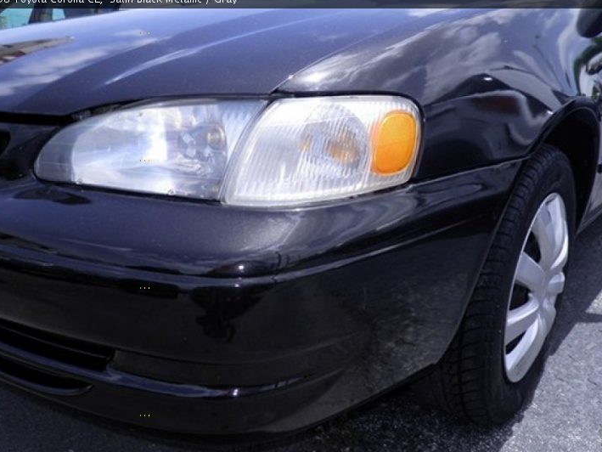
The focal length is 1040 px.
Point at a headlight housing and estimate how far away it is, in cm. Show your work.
Position in the image: (242, 150)
Edges: (38, 157), (419, 144)
Apparent size = √((419 - 38)² + (157 - 144)²) = 381 px
Physical size ≈ 60.9 cm
Depth = focal length × physical size / apparent size = 1040 × 60.9 / 381 = 166.2 cm
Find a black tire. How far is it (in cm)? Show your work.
Position in the image: (489, 306)
Edges: (466, 418), (548, 145)
Apparent size = √((548 - 466)² + (418 - 145)²) = 285 px
Physical size ≈ 52.5 cm
Depth = focal length × physical size / apparent size = 1040 × 52.5 / 285 = 191.6 cm
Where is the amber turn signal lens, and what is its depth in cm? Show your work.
Position in the image: (394, 143)
Edges: (384, 174), (404, 112)
Apparent size = √((404 - 384)² + (174 - 112)²) = 65 px
Physical size ≈ 10.5 cm
Depth = focal length × physical size / apparent size = 1040 × 10.5 / 65 = 168.0 cm
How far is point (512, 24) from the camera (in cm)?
192.8
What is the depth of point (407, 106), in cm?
168.1
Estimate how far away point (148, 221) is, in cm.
160.6
